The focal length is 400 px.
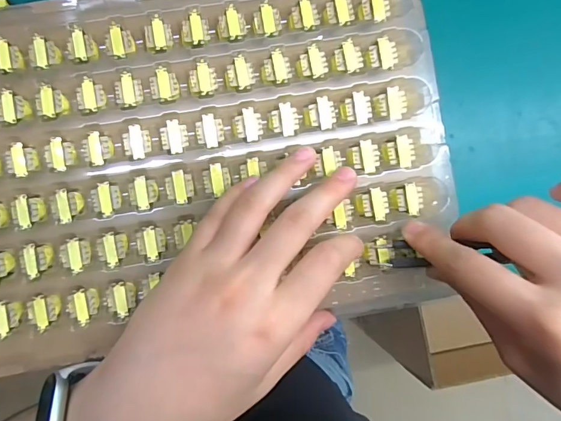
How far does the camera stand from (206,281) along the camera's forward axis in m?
0.204

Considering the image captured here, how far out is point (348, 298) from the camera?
10.07 inches

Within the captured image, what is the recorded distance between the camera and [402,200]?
10.57 inches

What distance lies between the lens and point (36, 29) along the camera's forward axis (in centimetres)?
20.5

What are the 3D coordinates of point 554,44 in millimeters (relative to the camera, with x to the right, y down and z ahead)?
(266, -167, 451)

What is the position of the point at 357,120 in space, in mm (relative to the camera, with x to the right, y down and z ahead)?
(45, -56, 258)

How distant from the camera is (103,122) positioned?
0.727 ft

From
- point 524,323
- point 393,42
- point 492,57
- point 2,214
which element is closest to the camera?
point 524,323

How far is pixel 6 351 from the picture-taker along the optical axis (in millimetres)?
218

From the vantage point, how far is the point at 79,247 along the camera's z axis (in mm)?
223

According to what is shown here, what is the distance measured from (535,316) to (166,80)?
0.207 metres

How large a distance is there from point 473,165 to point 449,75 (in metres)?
0.089

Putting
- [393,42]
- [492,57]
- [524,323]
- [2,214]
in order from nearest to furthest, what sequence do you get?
1. [524,323]
2. [2,214]
3. [393,42]
4. [492,57]

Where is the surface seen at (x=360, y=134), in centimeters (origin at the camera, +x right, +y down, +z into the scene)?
(4.6, -4.6, 25.2)

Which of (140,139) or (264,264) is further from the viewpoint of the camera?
(140,139)

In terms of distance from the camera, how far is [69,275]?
0.223 metres

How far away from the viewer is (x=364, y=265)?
0.266 metres

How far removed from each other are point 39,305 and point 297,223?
15.4 cm

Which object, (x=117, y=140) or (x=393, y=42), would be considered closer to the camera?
(x=117, y=140)

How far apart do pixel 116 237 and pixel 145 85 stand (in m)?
0.093

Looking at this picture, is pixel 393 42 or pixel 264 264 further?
pixel 393 42

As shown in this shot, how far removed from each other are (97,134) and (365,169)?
0.537 ft

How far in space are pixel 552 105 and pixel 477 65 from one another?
0.084 m
